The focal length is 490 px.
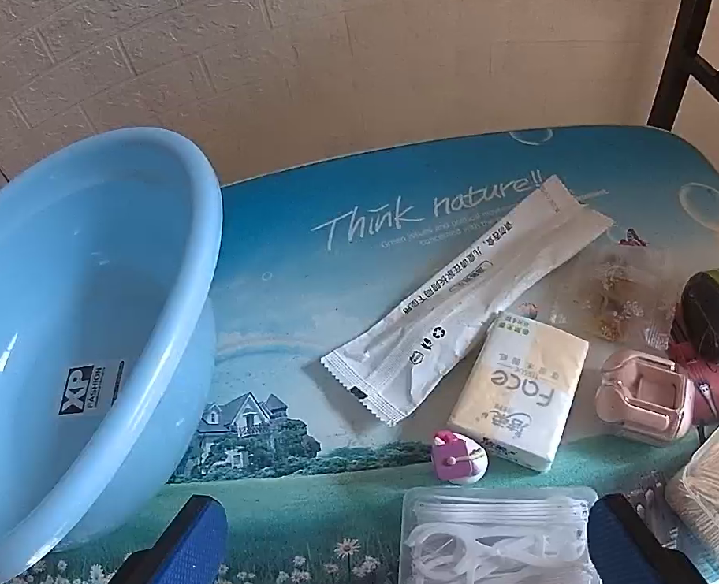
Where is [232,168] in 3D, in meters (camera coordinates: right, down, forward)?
(-0.204, -0.202, 0.747)

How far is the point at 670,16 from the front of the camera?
557mm

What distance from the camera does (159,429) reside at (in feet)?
0.57

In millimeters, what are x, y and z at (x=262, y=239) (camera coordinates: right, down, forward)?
(-62, -34, 308)

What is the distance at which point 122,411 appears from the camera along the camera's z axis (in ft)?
0.44

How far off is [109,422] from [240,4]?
58.5 cm

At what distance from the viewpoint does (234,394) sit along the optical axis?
241mm

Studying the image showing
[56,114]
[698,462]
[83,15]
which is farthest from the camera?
[56,114]

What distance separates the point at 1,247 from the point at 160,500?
0.20 meters

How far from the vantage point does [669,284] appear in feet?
0.74

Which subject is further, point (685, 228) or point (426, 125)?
point (426, 125)

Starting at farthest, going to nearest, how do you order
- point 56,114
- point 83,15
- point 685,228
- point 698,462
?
point 56,114 → point 83,15 → point 685,228 → point 698,462

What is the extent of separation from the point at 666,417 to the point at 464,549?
10.3cm

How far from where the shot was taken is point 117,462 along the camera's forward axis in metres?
0.13

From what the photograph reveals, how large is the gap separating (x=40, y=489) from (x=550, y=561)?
0.27 m

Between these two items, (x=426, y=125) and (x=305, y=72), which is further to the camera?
(x=426, y=125)

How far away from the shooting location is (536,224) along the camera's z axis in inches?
10.54

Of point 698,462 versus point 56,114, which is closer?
point 698,462

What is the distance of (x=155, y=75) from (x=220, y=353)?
0.52 metres

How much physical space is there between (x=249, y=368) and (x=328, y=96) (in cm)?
53.4

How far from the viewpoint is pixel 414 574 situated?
0.16 meters

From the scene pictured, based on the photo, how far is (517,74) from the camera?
2.166 ft

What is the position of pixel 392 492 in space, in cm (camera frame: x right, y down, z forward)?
(1.3, 8.7, 19.8)
